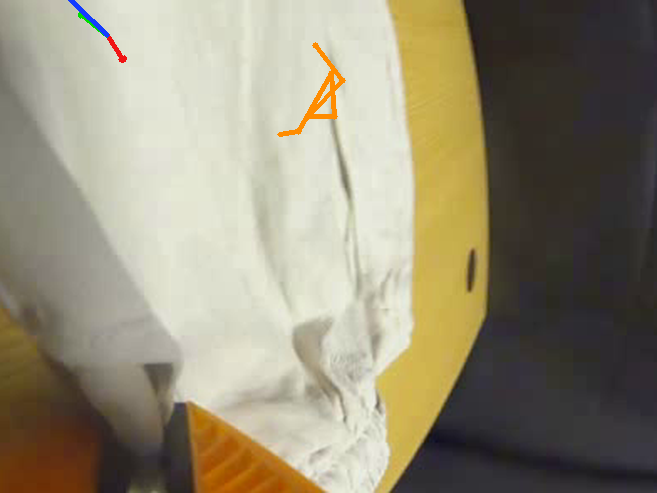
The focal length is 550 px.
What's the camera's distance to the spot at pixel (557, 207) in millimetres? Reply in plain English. Depth: 666 mm.
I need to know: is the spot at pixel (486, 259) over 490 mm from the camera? yes
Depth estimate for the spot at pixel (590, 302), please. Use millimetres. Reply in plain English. It's 683 mm away.
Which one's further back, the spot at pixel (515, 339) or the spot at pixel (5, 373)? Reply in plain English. The spot at pixel (515, 339) lies farther out.
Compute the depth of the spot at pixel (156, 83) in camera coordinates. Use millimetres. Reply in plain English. It's about 129 mm away.
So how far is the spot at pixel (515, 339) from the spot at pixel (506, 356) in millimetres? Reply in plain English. 30 mm or so.
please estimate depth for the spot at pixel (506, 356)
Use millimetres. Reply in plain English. The spot at pixel (506, 356) sits about 763 mm away.
